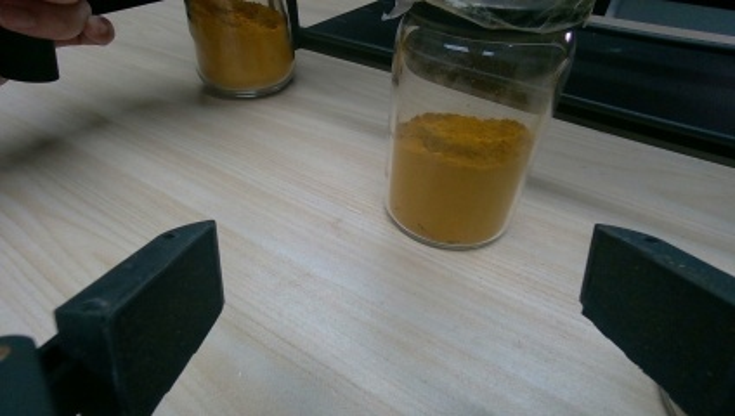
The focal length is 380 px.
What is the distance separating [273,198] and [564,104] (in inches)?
7.79

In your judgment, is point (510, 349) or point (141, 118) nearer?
point (510, 349)

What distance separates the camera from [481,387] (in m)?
0.115

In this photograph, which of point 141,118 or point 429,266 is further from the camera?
point 141,118

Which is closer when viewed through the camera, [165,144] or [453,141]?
[453,141]

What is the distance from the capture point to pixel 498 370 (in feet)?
0.393

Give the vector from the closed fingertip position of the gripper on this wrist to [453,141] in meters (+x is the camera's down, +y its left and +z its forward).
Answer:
(-0.029, -0.021, 0.016)

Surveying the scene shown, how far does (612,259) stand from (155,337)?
8.9cm

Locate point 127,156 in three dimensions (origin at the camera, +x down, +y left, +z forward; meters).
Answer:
(-0.027, 0.127, 0.199)

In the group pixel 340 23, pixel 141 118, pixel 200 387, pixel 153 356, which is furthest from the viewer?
pixel 340 23

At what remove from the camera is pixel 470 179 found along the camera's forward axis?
135 mm

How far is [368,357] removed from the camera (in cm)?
12.1

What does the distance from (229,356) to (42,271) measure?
0.282 feet

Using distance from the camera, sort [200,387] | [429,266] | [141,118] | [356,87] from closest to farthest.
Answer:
[200,387] < [429,266] < [141,118] < [356,87]

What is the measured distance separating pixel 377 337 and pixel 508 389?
44 millimetres

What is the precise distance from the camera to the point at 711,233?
0.559ft

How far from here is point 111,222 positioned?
16.3 centimetres

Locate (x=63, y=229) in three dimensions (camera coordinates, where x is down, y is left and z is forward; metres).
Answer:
(0.009, 0.129, 0.159)

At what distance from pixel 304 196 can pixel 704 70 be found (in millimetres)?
327

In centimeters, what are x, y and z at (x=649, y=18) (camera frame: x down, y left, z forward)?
(-75.3, -112.0, 148.4)

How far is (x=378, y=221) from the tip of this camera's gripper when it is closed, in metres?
0.057

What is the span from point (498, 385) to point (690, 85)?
0.926 feet

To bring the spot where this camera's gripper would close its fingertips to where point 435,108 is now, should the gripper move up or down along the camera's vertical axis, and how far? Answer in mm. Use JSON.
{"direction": "up", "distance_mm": 39}

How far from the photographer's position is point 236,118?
23.3cm

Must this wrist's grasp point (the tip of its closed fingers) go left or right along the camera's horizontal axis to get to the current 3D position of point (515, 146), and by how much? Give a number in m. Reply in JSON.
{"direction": "right", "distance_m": 0.042}

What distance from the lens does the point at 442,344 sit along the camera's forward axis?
0.126 meters

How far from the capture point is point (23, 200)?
171 millimetres
